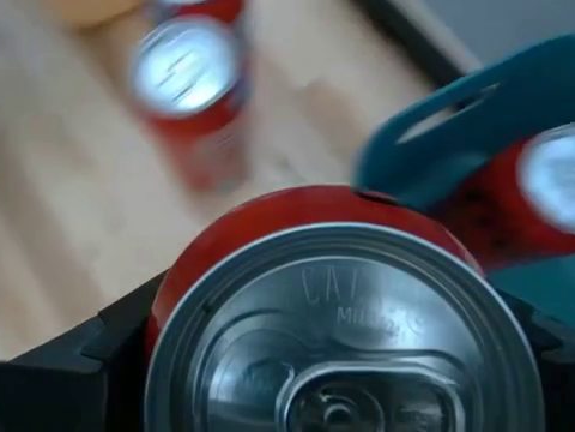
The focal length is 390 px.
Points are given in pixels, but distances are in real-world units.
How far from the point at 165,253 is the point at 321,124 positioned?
167 millimetres

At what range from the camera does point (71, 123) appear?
1.046ft

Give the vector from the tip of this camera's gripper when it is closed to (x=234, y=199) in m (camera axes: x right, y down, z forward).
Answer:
(-0.046, -0.032, 0.202)

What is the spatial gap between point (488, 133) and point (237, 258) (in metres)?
0.27

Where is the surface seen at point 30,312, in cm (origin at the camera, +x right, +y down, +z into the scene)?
(-19.3, 7.2, 27.8)

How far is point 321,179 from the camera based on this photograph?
32.1 cm

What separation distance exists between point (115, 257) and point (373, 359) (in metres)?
0.27

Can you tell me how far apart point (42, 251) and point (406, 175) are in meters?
0.28

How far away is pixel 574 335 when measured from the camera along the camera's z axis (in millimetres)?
71

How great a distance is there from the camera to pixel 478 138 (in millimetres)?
283

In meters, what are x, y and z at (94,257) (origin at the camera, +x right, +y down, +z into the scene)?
(-0.150, 0.032, 0.292)

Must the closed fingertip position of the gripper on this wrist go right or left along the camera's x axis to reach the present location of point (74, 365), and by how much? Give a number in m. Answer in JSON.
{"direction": "left", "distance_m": 0.034}

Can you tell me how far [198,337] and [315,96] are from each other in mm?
307

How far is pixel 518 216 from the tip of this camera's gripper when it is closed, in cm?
15.7

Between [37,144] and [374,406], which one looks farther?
[37,144]

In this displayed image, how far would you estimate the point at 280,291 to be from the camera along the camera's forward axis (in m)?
0.06

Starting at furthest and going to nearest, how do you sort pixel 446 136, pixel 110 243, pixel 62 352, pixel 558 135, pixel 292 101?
1. pixel 292 101
2. pixel 110 243
3. pixel 446 136
4. pixel 558 135
5. pixel 62 352

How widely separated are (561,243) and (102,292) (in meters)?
0.29

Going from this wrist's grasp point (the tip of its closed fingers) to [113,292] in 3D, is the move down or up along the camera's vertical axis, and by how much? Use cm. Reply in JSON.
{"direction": "down", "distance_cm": 3.8}

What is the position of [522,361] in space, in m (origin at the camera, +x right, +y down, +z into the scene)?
(0.037, 0.023, 0.063)

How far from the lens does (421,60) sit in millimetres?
346

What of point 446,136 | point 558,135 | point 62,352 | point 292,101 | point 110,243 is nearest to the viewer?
point 62,352

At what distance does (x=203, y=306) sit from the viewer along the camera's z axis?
63 mm

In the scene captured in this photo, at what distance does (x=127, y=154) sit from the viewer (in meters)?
0.32

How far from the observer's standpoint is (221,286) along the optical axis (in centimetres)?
6.4

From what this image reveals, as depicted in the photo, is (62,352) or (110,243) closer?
(62,352)

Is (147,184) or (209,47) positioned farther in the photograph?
(147,184)
